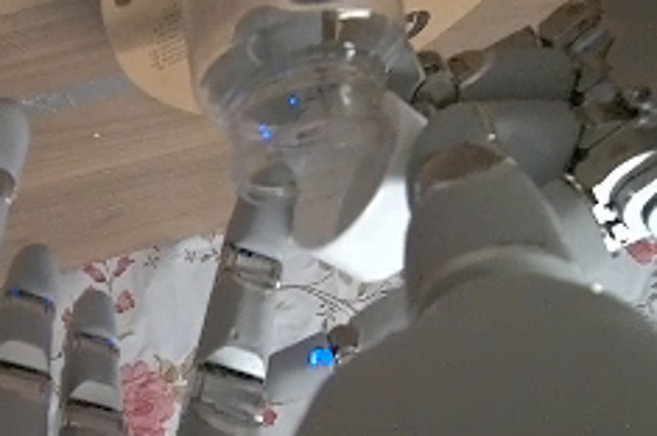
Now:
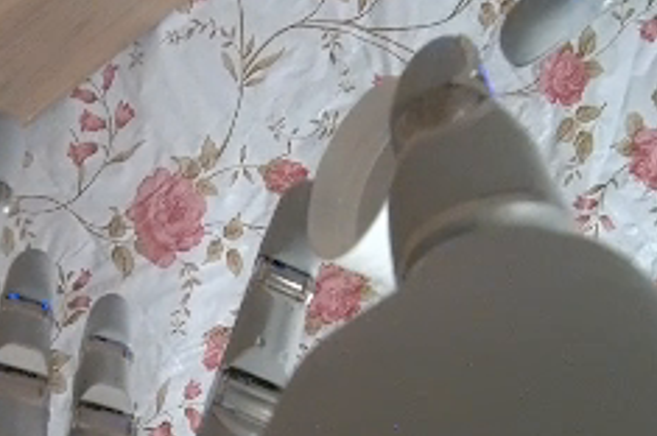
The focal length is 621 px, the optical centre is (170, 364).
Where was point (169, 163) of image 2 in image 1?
[150, 360]
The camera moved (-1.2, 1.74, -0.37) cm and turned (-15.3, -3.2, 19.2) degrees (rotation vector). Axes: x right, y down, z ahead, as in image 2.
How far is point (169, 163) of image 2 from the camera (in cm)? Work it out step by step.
In image 1: (150, 360)
Lens distortion: small, but non-square pixels can throw off triangulation
Estimated depth ≈ 60.6 cm
